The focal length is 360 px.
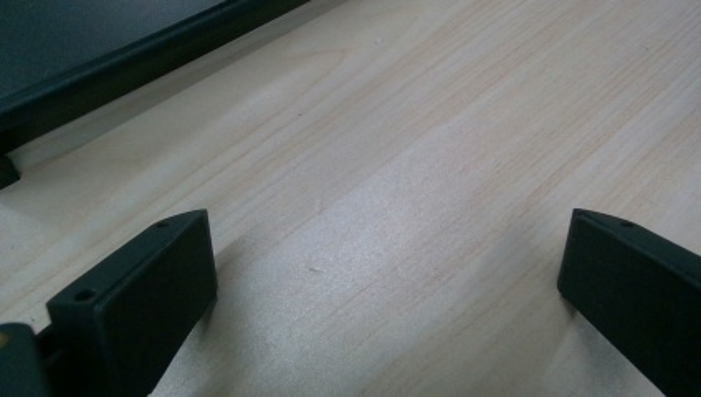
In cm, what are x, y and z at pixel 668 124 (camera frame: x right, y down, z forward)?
(12.8, -2.9, 14.2)

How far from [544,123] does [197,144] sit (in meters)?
0.14

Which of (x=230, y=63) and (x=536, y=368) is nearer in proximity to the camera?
(x=536, y=368)

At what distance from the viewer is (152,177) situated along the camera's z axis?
12.8cm

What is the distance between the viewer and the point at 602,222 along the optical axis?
7.9 centimetres

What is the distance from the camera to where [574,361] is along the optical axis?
0.10 meters

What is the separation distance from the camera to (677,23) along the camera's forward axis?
16.9cm

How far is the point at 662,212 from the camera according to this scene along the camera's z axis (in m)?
0.12

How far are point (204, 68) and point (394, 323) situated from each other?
0.13 meters

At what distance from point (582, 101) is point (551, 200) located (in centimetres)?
5.3

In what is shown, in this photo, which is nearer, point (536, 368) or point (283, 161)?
point (536, 368)

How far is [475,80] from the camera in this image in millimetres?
152

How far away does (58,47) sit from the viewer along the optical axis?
15.5cm

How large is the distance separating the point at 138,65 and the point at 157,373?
0.12 metres

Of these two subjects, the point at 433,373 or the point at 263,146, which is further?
the point at 263,146

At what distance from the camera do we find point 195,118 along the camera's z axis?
141 millimetres

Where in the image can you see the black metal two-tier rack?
(100,57)

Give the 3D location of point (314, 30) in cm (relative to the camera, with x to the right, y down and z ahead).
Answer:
(-1.6, -7.7, 16.5)
